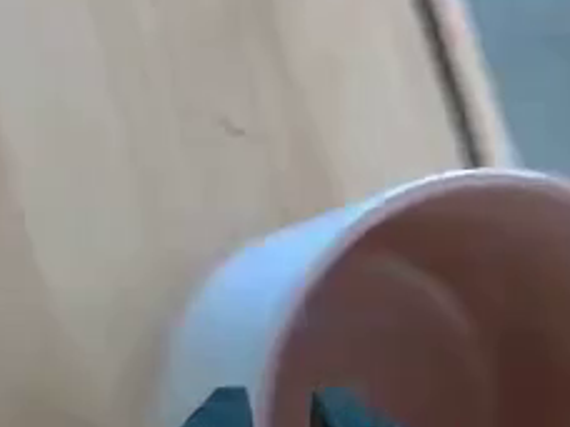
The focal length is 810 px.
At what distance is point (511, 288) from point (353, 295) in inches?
1.36

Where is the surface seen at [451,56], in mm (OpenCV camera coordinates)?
(50, -47, 255)

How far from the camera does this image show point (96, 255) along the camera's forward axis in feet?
0.685

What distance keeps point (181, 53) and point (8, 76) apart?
47mm

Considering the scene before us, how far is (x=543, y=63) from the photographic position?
0.325 meters

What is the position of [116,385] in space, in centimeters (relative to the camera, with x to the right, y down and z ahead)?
(-4.4, 4.5, 20.3)

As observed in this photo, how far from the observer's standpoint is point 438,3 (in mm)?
258

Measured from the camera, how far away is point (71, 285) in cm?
20.5

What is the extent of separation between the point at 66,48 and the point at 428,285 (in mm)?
114

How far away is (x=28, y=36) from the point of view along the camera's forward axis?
0.709 feet

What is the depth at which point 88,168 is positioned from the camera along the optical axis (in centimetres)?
21.3

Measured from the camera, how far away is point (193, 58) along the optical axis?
22.9cm

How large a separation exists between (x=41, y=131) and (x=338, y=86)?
0.281ft

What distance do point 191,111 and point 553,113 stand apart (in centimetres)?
16.1

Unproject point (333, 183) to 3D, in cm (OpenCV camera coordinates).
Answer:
(1.3, -0.8, 23.2)

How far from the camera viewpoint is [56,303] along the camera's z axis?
20.3 centimetres

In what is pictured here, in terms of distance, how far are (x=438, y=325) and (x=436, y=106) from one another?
80mm

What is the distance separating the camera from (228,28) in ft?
0.770

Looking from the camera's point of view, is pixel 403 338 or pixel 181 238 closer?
pixel 403 338
